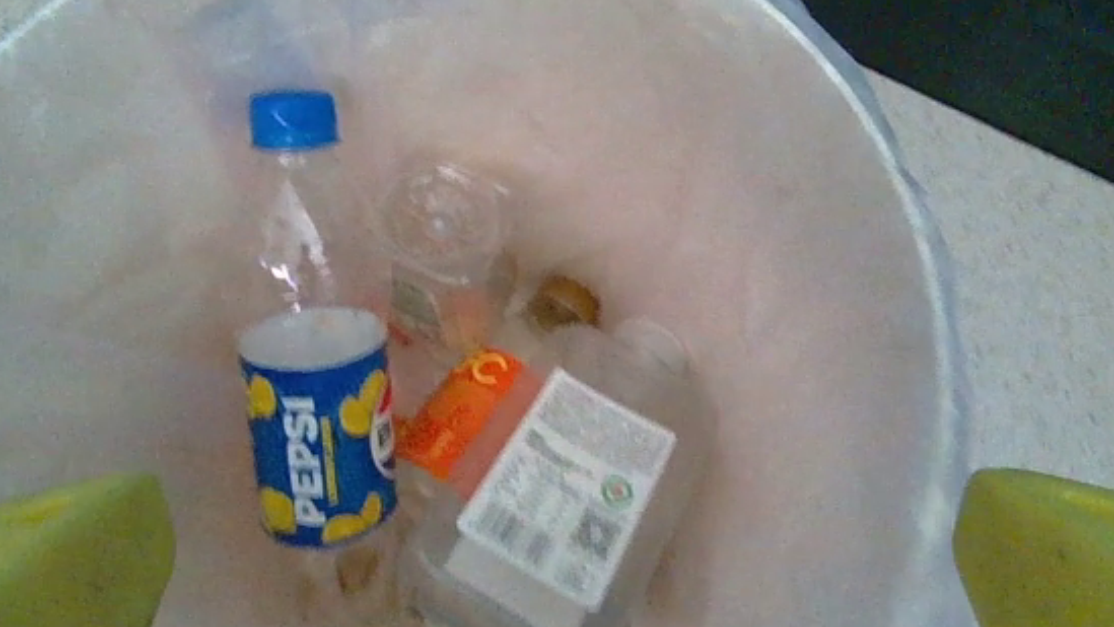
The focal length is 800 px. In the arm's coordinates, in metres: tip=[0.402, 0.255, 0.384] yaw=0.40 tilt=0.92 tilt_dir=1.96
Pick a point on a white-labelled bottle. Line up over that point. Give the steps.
White-labelled bottle: at (557, 502)
Going straight down, the gripper lands at: (551, 579)
Offset right in the picture ≈ 0.002 m
Offset up in the picture ≈ 0.028 m
Picture right, in the arm's axes = (cos(yaw), sin(yaw)) = (cos(0.40), sin(0.40)) = (0.921, 0.389)
Picture up, in the arm's axes = (-sin(yaw), cos(yaw)) = (-0.389, 0.921)
Move = offset right × picture right + offset up × picture up = 0.002 × (0.921, 0.389) + 0.028 × (-0.389, 0.921) = (-0.009, 0.027) m
New position = tip + move = (0.402, 0.255) + (-0.009, 0.027) = (0.393, 0.282) m
Length of the move = √((-0.009)² + 0.027²) = 0.028 m
Lined up before moving (within 0.02 m)? 0.028 ≥ 0.02, so no
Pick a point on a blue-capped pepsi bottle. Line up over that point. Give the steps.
Blue-capped pepsi bottle: at (313, 410)
Going straight down, the gripper lands at: (551, 579)
Offset right in the picture ≈ -0.088 m
Offset up in the picture ≈ 0.056 m
Picture right, in the arm's axes = (cos(yaw), sin(yaw)) = (cos(0.40), sin(0.40)) = (0.921, 0.389)
Picture up, in the arm's axes = (-sin(yaw), cos(yaw)) = (-0.389, 0.921)
Move = offset right × picture right + offset up × picture up = -0.088 × (0.921, 0.389) + 0.056 × (-0.389, 0.921) = (-0.103, 0.017) m
New position = tip + move = (0.402, 0.255) + (-0.103, 0.017) = (0.299, 0.272) m
Length of the move = √((-0.103)² + 0.017²) = 0.104 m
Lined up before moving (within 0.02 m)? 0.104 ≥ 0.02, so no
